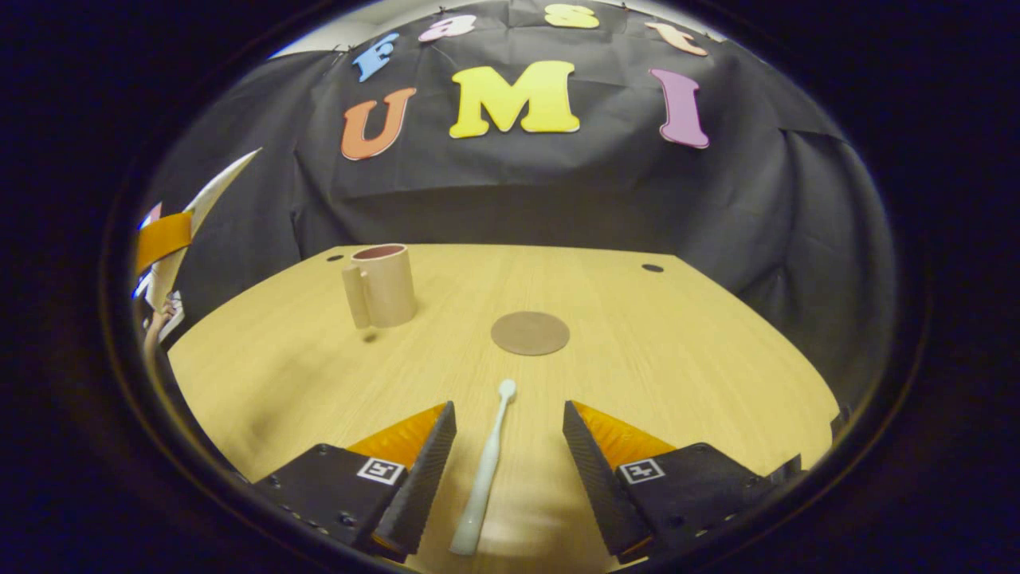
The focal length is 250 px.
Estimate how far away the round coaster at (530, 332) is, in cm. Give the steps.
Real span ≈ 9.4 cm
Edge pixels: (491, 333), (569, 333)
Apparent span = 569 − 491 = 78 px
Depth = focal length × real span ÷ apparent span = 250 × 9.4 ÷ 78 = 30.1 cm
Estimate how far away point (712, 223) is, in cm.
54.9
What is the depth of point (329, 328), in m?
0.29
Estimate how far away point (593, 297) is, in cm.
39.7
